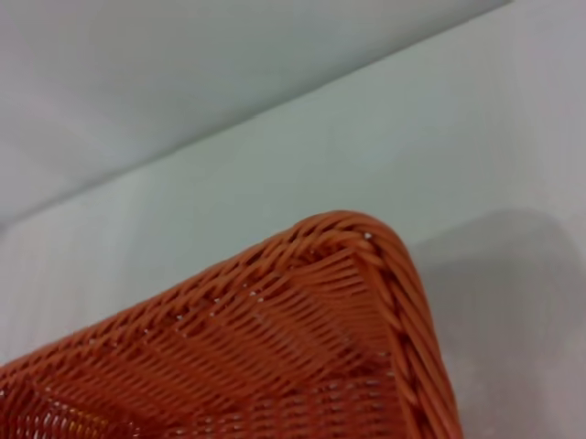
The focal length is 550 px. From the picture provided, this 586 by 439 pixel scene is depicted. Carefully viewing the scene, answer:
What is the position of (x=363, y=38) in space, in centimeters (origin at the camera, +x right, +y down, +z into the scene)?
(4.7, -13.3, 40.7)

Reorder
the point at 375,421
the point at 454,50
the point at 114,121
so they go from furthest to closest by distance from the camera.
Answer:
the point at 114,121, the point at 454,50, the point at 375,421

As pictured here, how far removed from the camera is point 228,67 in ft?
1.427

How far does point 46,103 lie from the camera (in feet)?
1.609

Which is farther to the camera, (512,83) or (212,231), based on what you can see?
(212,231)

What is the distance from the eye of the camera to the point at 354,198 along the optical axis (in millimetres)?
376

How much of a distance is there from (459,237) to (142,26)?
260mm

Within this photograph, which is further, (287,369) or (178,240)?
(178,240)

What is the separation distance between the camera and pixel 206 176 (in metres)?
0.511

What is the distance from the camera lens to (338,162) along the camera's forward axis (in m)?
0.400

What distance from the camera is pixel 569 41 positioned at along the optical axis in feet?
1.064

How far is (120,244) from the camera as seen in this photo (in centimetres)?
56.8

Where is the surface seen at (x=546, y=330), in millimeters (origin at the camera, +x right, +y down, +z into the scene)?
(116, 52, 262)

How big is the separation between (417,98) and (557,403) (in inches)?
8.37

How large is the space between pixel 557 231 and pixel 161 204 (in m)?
0.376

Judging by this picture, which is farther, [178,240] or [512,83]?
[178,240]

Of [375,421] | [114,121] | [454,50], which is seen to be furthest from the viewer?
[114,121]

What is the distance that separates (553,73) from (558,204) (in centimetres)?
8.6

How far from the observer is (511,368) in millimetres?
266

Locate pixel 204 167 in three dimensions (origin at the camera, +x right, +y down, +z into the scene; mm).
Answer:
(-89, -50, 519)

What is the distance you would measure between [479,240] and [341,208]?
4.16 inches

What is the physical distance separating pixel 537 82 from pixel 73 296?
1.610ft

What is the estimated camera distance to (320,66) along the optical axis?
0.436 meters
